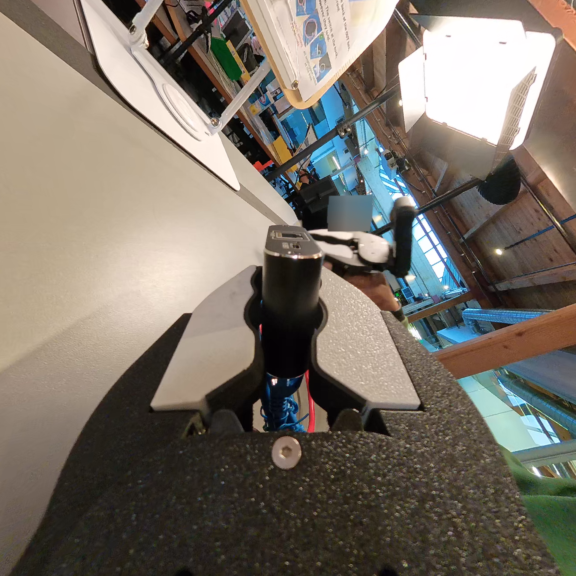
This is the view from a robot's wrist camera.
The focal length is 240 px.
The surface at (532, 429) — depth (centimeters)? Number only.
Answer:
342.2
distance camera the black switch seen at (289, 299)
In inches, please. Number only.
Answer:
3.5
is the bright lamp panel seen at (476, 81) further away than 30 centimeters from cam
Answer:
yes
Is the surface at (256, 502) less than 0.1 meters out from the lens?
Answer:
yes
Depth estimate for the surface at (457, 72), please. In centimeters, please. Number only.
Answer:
52.8
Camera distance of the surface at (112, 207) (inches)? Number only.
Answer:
6.5
